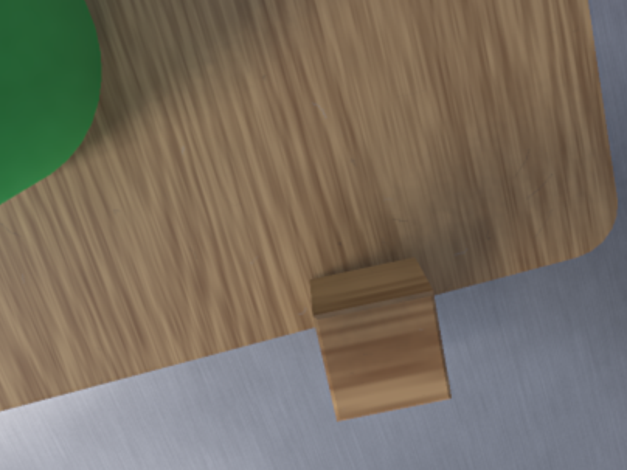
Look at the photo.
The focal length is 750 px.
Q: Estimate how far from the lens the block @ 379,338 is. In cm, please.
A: 19.3 centimeters
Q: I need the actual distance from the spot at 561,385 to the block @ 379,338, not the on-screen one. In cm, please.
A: 7.6 centimeters
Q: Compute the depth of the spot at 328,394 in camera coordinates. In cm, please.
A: 23.3 centimeters
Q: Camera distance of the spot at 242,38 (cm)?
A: 20.4 centimeters
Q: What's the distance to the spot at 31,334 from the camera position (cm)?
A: 22.4 centimeters
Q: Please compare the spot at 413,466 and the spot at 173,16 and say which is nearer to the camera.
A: The spot at 173,16
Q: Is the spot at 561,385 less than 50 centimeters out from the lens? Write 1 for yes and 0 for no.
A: 1
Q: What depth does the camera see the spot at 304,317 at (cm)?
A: 22.5 centimeters
